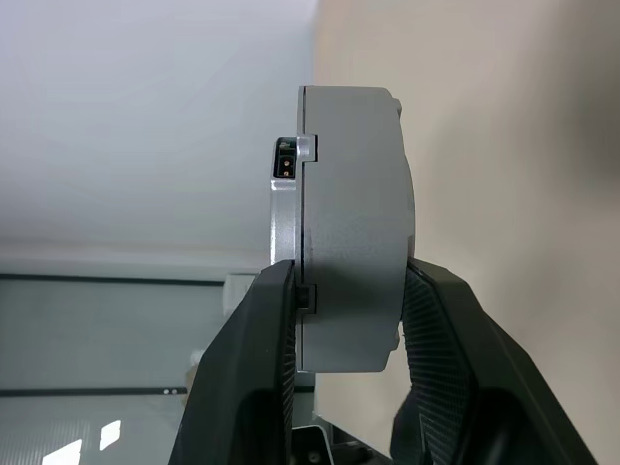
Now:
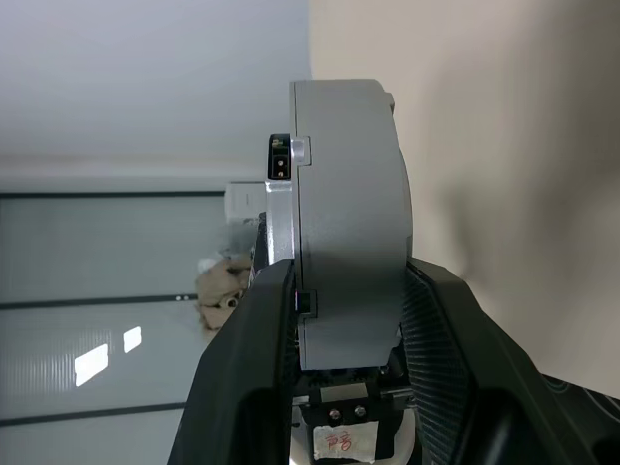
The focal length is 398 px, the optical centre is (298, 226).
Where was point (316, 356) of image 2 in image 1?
on the gripper
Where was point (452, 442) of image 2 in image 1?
on the gripper
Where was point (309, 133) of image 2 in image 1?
moved
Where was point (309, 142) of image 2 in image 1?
moved
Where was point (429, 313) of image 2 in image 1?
on the gripper
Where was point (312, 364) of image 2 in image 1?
on the gripper
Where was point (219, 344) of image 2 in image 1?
on the gripper
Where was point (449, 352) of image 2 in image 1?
on the gripper
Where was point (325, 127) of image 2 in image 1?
moved
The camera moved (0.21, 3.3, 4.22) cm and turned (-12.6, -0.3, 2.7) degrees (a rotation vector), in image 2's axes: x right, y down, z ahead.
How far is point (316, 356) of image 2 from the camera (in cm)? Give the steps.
In image 1: it moves with the camera, so can't triangulate
Depth by eye: about 10.2 cm
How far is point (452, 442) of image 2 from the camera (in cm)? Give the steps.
In image 1: it moves with the camera, so can't triangulate
Depth by eye: about 6.7 cm
